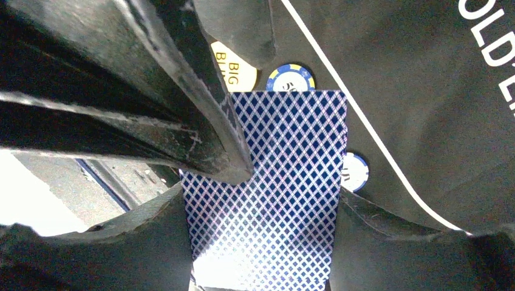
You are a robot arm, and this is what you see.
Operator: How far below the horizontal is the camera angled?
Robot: Around 69 deg
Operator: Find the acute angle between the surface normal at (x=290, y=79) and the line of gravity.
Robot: Around 1 deg
